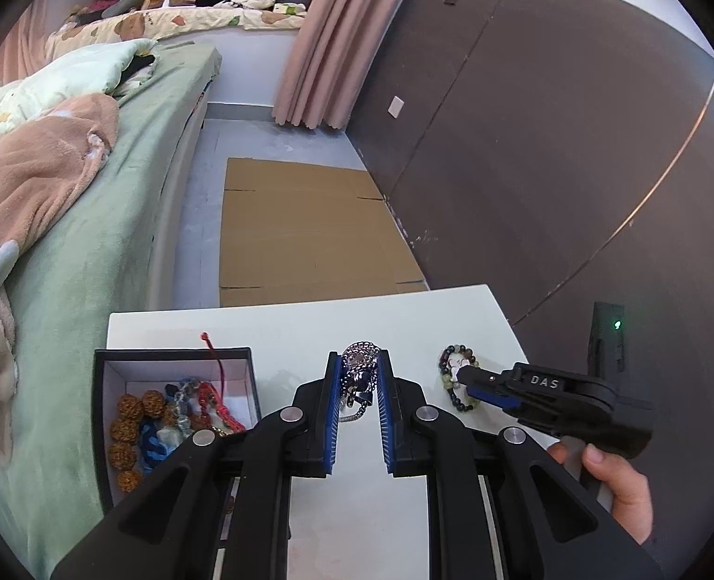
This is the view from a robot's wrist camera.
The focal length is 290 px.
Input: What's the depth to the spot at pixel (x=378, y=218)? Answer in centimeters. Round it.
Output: 116 cm
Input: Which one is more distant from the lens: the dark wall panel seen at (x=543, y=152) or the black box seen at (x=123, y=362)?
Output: the dark wall panel
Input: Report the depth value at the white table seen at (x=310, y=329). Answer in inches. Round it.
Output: 10 in
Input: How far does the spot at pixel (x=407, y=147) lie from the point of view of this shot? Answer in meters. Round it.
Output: 1.08 m
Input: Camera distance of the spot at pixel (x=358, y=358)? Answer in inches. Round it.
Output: 5 in
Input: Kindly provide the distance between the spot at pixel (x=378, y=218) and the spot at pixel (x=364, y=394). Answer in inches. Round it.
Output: 43 in
